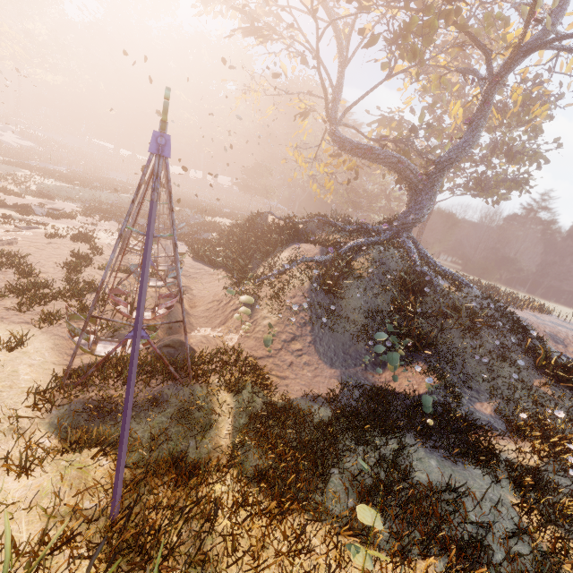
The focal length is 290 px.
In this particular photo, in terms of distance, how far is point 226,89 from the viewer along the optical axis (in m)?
73.1

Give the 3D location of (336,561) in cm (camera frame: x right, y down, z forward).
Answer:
(84, 468, 487)

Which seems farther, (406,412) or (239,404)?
(406,412)

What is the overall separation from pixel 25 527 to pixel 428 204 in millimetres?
21411

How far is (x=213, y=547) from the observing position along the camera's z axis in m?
4.57

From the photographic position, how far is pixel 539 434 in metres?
9.19

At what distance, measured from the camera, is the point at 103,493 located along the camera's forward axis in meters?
5.11

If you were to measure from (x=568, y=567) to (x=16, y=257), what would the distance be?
814 inches

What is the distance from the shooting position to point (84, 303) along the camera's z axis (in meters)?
10.0

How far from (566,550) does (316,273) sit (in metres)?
11.5

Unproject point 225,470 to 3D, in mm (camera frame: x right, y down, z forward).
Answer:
(-1355, 4064, 6328)

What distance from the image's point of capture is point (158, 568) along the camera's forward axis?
4086mm

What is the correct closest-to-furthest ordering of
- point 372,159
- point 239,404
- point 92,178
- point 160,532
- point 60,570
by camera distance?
point 60,570, point 160,532, point 239,404, point 372,159, point 92,178

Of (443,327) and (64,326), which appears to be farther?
(443,327)

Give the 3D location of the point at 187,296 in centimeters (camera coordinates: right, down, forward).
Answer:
(-518, 54, 1500)

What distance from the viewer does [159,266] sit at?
16.8m

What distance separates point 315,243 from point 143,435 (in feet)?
44.1

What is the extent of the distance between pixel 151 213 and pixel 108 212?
2559cm

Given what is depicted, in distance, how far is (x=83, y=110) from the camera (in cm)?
6619

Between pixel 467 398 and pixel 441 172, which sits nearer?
pixel 467 398

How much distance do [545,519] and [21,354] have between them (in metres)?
13.5

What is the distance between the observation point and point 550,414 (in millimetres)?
10508

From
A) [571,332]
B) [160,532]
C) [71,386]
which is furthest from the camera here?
[571,332]
